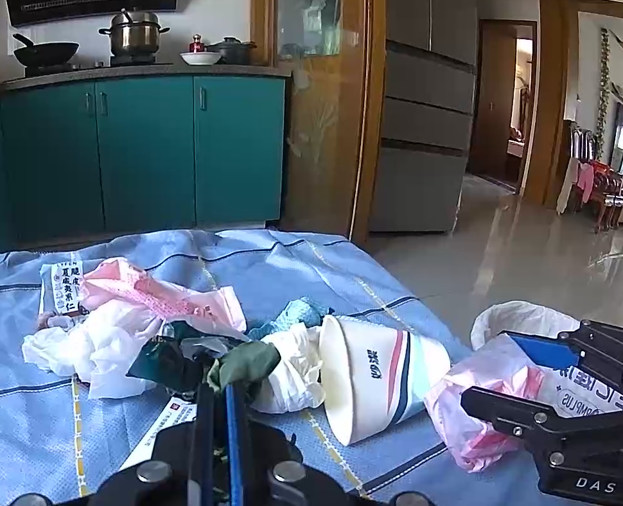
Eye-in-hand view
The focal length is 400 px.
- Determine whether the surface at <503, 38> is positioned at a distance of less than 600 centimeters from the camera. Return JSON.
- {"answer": true}
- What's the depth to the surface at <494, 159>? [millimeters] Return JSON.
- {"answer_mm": 4680}
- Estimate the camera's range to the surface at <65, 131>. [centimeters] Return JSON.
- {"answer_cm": 134.1}
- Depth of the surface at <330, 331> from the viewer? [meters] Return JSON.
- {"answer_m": 0.259}
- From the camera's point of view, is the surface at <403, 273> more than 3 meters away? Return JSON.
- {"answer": false}
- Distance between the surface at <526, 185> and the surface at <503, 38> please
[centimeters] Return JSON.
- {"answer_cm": 186.1}
